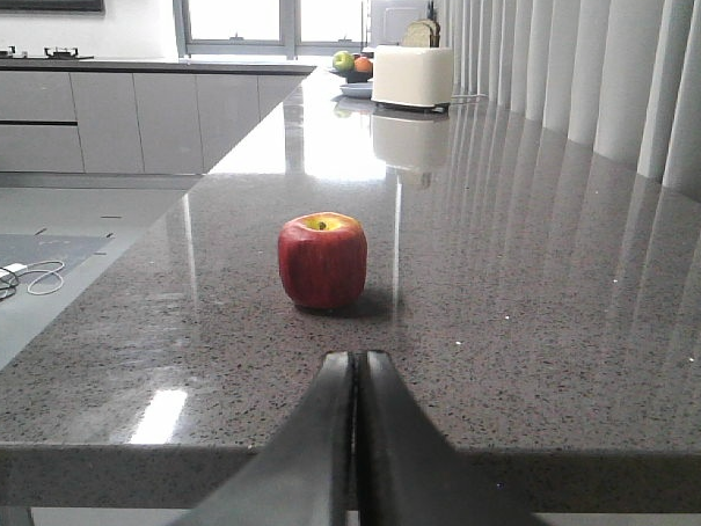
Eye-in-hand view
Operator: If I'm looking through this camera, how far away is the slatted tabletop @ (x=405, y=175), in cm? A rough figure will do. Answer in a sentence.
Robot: I can't tell, because I don't see any slatted tabletop.
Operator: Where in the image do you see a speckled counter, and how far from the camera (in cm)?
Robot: (x=543, y=336), 40cm
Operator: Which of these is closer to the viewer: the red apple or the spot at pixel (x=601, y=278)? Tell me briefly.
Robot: Should be the red apple.
